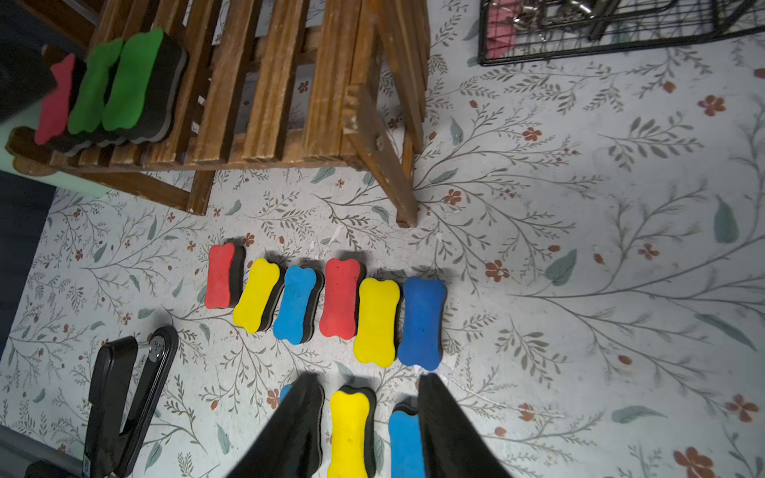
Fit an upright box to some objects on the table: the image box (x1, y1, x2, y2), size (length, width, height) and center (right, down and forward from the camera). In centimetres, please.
yellow eraser: [232, 258, 284, 333]; [7.0, 4.0, 2.0]; [-13.1, 5.8, 29.3] cm

